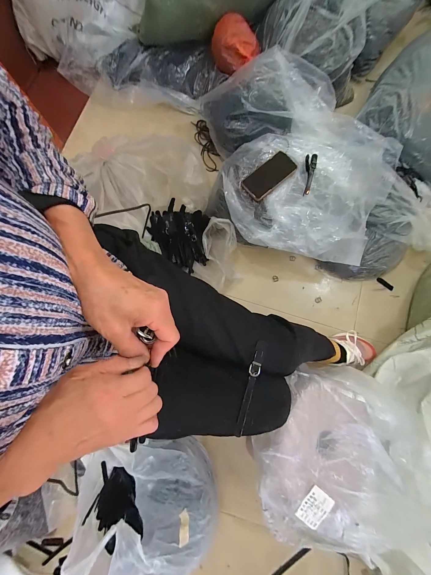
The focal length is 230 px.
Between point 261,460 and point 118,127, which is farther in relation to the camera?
point 118,127

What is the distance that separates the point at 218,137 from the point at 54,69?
0.72 m

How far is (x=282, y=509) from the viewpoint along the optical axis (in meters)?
0.49

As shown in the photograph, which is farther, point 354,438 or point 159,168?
point 159,168

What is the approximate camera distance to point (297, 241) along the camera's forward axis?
653mm

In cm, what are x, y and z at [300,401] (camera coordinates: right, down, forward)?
(19.9, 26.6, 52.7)

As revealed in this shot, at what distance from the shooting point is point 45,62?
874mm

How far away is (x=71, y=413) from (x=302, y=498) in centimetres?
55.9

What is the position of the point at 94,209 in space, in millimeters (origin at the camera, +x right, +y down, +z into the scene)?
(-133, -86, 249)

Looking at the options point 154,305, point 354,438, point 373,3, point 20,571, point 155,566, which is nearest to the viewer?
point 154,305

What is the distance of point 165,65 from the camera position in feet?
2.76

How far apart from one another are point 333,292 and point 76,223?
0.80 m

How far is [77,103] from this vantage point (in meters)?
0.98

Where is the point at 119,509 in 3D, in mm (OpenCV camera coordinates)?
(-234, 543, 554)

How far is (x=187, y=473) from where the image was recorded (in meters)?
0.51

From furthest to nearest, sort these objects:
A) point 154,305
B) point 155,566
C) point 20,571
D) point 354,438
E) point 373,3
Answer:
point 373,3
point 20,571
point 354,438
point 155,566
point 154,305

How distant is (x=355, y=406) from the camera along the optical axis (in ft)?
1.67

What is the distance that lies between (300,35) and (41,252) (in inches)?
51.86

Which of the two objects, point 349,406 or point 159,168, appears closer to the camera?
point 349,406

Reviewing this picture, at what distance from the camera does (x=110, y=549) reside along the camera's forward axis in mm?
510

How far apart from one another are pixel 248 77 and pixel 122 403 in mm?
949

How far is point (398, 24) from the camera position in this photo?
1068 millimetres

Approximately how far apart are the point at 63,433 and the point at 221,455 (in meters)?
0.64
